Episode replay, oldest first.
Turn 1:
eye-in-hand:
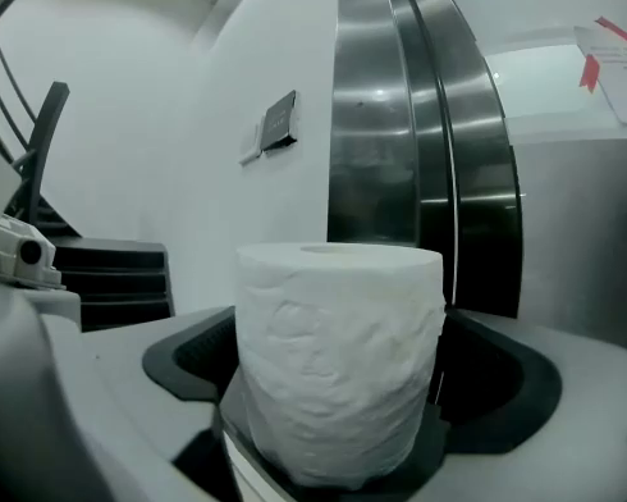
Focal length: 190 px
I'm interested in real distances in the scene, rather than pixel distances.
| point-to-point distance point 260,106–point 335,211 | 0.38 meters |
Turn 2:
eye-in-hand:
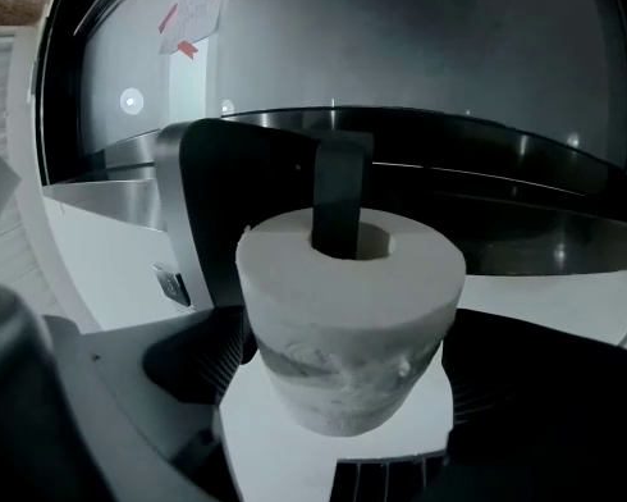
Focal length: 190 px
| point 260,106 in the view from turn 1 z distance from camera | 0.36 meters |
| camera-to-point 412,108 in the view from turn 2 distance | 0.26 meters |
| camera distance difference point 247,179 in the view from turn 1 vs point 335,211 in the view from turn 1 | 0.22 meters |
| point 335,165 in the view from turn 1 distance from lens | 0.16 meters |
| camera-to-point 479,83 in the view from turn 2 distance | 0.19 meters |
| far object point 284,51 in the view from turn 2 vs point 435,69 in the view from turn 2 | Point 284,51 in the view from turn 2 |
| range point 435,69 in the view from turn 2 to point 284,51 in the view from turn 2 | 0.29 meters |
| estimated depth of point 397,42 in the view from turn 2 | 0.20 meters |
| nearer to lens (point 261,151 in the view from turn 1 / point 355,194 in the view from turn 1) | Point 355,194 in the view from turn 1 |
